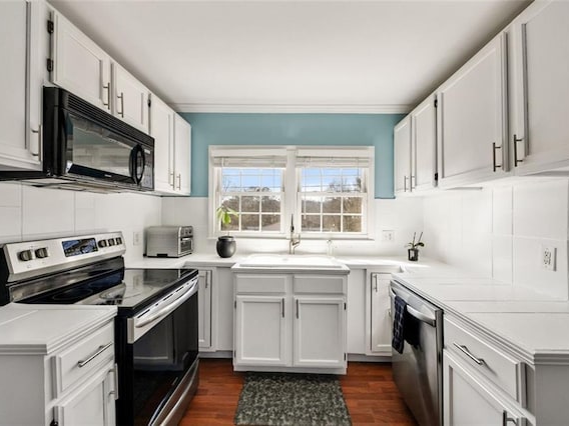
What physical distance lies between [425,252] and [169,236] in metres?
2.46

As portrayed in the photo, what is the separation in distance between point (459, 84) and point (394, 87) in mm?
764

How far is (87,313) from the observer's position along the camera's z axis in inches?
49.3

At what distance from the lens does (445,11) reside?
1.62m

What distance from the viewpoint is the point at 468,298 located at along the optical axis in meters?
1.55

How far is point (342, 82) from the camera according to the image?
8.22ft

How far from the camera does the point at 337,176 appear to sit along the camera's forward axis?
3231 mm

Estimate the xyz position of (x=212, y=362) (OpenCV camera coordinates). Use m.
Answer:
(-0.62, 1.30, 2.65)

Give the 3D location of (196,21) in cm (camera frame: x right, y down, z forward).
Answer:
(-49, -108, 173)

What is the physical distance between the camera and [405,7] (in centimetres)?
158

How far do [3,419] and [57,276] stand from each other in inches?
30.4

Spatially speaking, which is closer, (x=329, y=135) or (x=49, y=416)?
(x=49, y=416)

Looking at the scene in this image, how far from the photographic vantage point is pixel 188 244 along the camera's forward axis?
2.99 meters

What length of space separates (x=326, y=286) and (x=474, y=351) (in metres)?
1.20

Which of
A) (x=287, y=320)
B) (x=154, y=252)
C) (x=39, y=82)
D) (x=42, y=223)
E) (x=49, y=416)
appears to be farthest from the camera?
(x=154, y=252)

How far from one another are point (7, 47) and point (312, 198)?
8.22ft

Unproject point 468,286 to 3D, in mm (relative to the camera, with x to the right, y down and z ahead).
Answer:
(1091, 437, 1808)

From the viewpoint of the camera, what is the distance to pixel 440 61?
2.14 metres

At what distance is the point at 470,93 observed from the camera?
5.81 feet

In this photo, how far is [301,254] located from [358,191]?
895 mm

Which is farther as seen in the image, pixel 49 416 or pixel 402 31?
pixel 402 31

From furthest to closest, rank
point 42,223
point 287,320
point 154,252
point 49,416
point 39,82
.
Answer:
point 154,252, point 287,320, point 42,223, point 39,82, point 49,416

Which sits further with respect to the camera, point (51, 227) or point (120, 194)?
point (120, 194)
